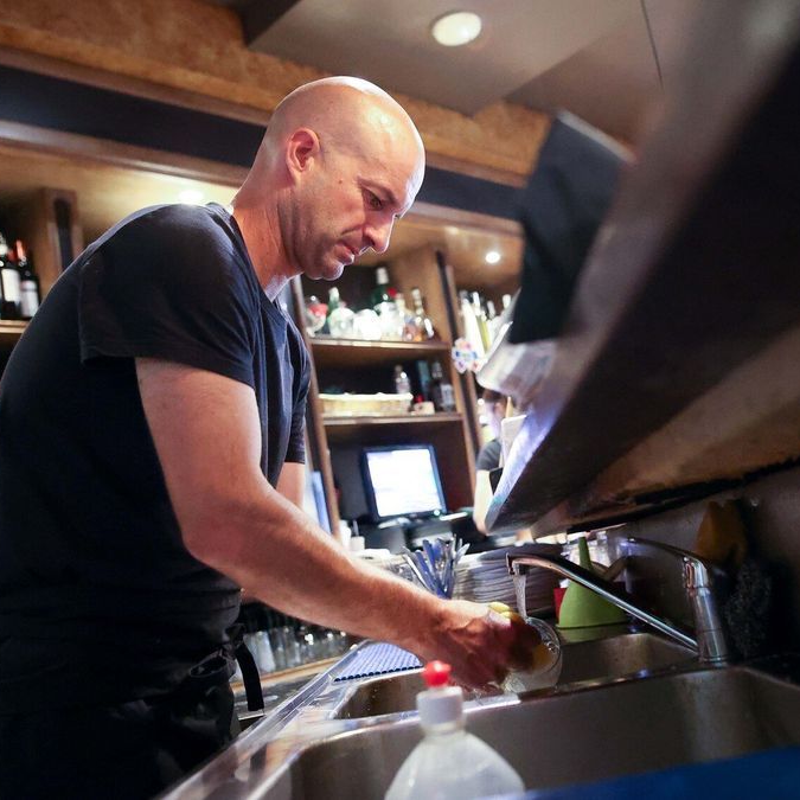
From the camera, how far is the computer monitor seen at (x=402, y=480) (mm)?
3888 mm
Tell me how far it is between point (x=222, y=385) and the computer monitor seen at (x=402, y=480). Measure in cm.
263.4 cm
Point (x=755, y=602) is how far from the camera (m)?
1.163 m
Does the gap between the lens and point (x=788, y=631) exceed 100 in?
no
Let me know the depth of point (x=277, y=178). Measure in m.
1.750 m
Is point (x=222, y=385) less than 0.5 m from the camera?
no
